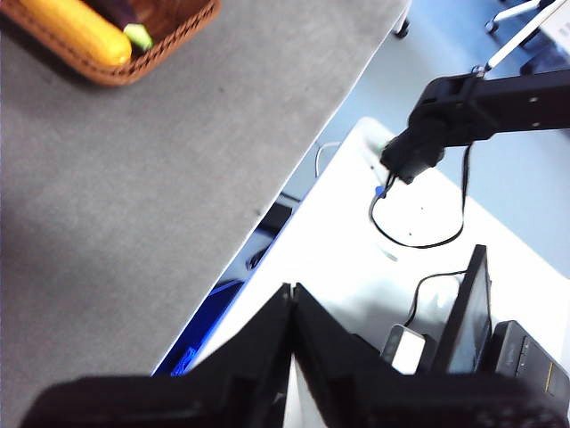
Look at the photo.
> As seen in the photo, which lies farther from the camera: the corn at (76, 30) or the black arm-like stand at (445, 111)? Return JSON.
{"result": "black arm-like stand"}
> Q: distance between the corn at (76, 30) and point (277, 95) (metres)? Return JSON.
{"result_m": 0.238}
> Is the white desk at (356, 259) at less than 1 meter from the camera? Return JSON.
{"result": true}
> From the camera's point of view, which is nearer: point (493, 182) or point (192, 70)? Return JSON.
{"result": "point (192, 70)"}
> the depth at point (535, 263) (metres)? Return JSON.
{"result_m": 0.637}
